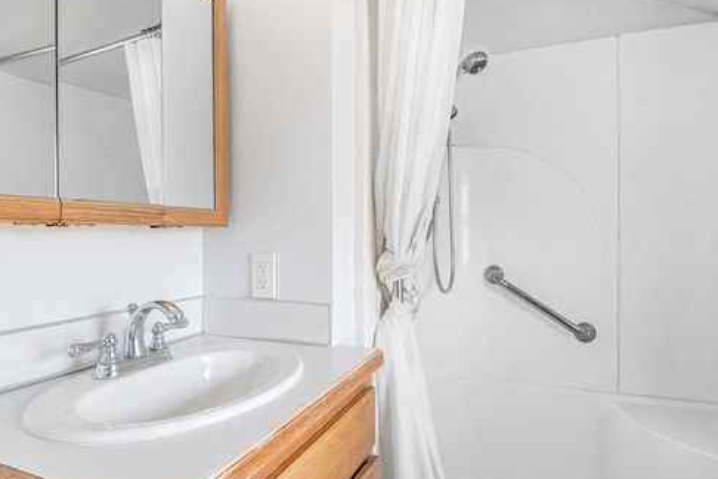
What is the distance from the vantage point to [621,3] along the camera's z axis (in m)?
1.38

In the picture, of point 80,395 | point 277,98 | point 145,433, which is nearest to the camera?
point 145,433

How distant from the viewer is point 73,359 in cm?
88

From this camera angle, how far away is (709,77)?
1.27 metres

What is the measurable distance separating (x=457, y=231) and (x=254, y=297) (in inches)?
36.0

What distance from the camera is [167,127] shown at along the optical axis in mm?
998

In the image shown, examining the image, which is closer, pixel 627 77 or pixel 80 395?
pixel 80 395

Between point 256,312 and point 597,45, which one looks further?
point 597,45

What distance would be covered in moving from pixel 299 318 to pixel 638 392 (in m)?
1.34

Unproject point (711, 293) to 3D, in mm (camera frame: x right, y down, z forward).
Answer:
(1323, 202, 1261)

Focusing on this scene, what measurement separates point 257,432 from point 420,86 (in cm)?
96

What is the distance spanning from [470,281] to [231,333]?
99cm

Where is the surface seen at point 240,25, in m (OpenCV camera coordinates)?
(-0.33, -0.61, 1.15)

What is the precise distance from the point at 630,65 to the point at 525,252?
0.83 meters

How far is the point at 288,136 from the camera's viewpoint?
108 centimetres

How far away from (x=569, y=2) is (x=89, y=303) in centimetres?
190

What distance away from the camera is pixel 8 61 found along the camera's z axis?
0.73 meters

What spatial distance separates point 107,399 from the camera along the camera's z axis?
76 cm

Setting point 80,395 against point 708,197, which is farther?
point 708,197

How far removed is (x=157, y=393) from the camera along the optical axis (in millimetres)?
844

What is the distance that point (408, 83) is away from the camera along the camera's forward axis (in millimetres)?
1085

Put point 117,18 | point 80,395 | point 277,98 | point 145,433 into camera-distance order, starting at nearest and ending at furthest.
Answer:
point 145,433 → point 80,395 → point 117,18 → point 277,98

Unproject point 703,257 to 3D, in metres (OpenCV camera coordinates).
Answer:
(1.31, 0.07, 1.28)
